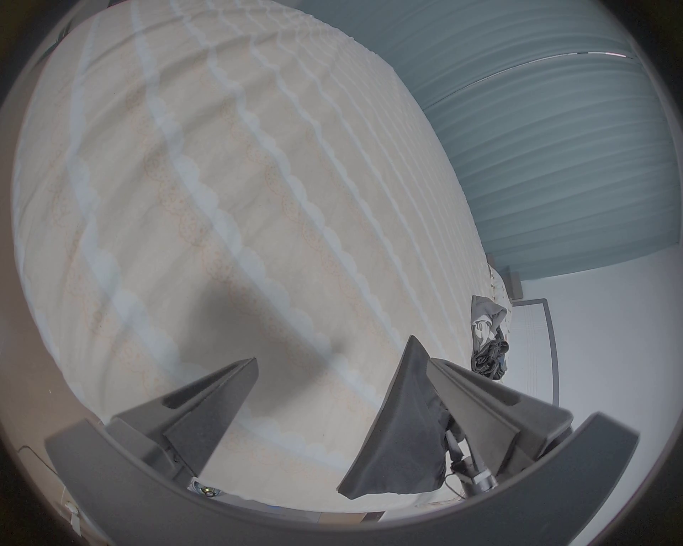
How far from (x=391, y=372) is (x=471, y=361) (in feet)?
1.641

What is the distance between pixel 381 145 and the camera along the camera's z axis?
291 millimetres

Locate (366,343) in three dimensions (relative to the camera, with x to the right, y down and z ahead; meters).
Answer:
(0.027, 0.074, 0.183)

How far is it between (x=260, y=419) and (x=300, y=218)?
15.9 centimetres

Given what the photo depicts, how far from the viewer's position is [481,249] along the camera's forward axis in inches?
40.35

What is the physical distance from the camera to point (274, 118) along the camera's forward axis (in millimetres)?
146

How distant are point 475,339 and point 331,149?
0.693 m

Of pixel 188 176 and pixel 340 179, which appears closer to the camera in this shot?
pixel 188 176

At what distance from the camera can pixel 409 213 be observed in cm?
30.7

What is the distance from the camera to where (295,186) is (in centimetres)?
15.5

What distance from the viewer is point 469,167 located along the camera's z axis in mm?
1103

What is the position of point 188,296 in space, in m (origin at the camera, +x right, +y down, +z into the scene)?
(-0.089, 0.014, 0.089)

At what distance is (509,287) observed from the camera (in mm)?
1283

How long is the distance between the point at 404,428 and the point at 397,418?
0.027 m

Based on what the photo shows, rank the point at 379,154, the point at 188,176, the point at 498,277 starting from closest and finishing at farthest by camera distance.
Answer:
the point at 188,176
the point at 379,154
the point at 498,277

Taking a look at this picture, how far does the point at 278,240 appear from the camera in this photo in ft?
0.447

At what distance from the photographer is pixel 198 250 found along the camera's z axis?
97 millimetres

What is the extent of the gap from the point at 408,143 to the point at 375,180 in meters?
0.292

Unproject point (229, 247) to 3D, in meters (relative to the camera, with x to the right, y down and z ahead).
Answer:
(-0.074, -0.017, 0.111)

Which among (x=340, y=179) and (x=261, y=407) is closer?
(x=261, y=407)

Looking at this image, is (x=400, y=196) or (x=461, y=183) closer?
(x=400, y=196)

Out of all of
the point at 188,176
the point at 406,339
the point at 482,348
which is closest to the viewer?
the point at 188,176

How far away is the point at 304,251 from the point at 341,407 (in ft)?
0.481
